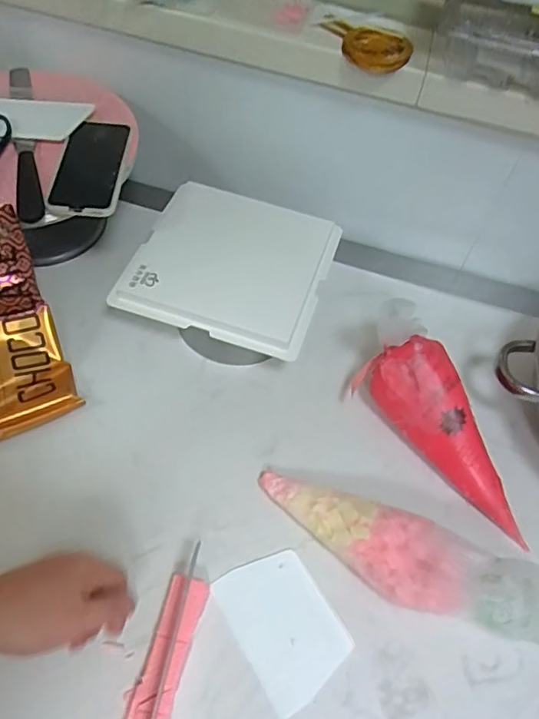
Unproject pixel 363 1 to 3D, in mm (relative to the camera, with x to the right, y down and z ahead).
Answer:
(115, -440, 678)

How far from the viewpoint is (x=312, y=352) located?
71.2 centimetres

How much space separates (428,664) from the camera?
0.524 meters

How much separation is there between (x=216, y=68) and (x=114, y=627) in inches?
25.04

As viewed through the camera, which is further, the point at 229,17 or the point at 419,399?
the point at 229,17

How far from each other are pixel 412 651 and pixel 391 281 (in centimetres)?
47.7

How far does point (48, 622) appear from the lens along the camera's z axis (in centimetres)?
42.2

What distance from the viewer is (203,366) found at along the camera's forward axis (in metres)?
0.702

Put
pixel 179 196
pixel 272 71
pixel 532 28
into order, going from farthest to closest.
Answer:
1. pixel 179 196
2. pixel 272 71
3. pixel 532 28

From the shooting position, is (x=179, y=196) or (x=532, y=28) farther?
(x=179, y=196)

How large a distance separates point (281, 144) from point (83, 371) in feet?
1.368

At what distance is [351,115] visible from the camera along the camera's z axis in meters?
0.694

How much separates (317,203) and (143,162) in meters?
0.288

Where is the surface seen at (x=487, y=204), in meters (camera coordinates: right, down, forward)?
(0.303, -0.214, 0.765)

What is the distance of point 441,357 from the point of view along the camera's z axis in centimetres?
62.7

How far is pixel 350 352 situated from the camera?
72.3 cm

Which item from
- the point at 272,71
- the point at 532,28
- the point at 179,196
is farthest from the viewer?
the point at 179,196

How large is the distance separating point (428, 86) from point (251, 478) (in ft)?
1.598

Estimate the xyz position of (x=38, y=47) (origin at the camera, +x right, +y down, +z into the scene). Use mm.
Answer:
(-331, -446, 789)

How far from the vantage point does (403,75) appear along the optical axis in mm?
626

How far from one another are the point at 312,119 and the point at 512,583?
1.907 feet

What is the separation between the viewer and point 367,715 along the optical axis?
19.67 inches

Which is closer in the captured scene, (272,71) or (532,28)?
(532,28)
